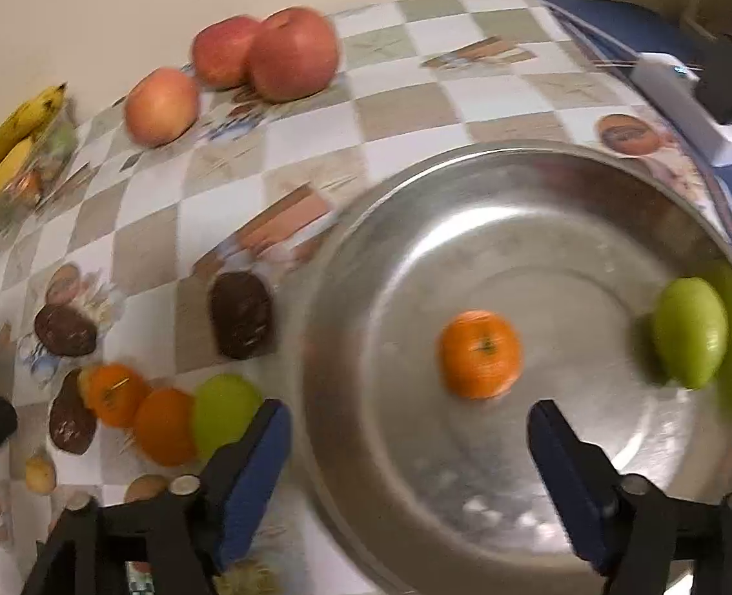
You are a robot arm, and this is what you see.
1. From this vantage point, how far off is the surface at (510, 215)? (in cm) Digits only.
20
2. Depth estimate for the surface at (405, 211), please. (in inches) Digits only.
8
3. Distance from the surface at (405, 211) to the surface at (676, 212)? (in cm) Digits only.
15
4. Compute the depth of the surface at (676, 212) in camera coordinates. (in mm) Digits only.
160
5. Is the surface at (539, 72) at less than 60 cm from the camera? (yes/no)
yes
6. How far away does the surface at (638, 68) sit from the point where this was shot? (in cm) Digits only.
24
